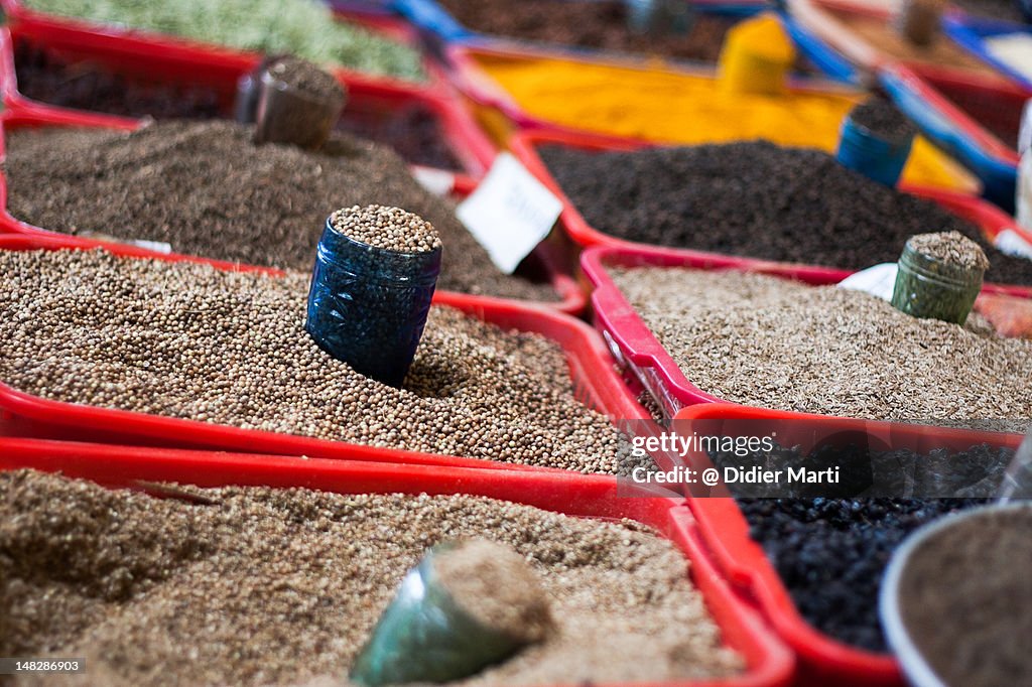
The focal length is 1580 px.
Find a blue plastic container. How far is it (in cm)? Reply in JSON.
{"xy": [371, 304], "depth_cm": 75.5}
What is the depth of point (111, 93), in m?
1.128
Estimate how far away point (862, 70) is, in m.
1.372
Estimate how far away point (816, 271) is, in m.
0.923
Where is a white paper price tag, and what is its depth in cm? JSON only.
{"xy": [509, 213], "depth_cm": 100.1}
